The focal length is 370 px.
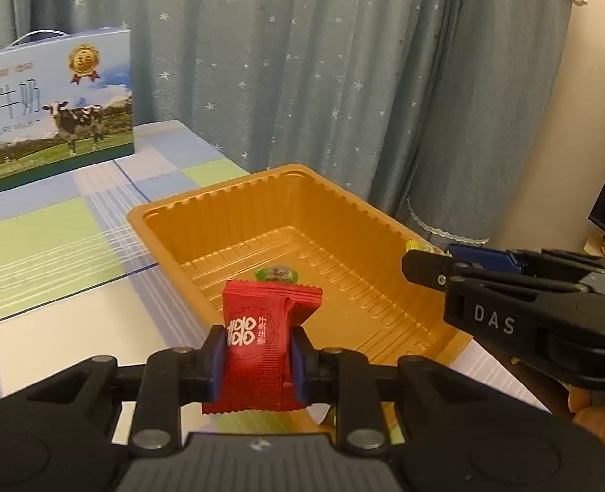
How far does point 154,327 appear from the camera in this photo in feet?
0.934

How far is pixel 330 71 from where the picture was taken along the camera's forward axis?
0.996 meters

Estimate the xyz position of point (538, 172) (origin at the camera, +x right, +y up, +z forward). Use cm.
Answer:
(95.3, 28.6, 122.9)

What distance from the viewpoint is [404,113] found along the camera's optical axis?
1235 millimetres

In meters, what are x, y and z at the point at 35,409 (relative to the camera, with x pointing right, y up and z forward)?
(-0.054, -0.034, 0.055)

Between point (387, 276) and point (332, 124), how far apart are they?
2.749 ft

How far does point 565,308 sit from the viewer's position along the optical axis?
0.101m

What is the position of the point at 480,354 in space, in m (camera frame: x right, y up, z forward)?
(0.174, -0.103, 0.314)

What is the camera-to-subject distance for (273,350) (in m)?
0.136

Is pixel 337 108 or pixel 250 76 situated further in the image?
pixel 337 108

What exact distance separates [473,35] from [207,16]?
783mm

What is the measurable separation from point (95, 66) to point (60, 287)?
1.063ft

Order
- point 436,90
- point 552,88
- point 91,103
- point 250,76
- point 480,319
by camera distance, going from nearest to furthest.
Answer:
point 480,319
point 91,103
point 250,76
point 552,88
point 436,90

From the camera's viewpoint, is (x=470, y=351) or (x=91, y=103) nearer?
(x=470, y=351)

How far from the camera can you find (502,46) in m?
0.856

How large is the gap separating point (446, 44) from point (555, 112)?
49.4 cm

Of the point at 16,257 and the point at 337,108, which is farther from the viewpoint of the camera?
the point at 337,108

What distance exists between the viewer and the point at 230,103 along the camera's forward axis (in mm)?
819

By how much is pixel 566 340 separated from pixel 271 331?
108 millimetres

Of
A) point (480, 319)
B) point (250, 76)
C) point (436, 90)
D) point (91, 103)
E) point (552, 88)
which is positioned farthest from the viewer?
point (436, 90)

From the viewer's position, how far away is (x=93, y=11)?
0.483 metres

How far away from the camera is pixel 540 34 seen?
2.665 ft

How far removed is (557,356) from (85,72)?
1.856ft
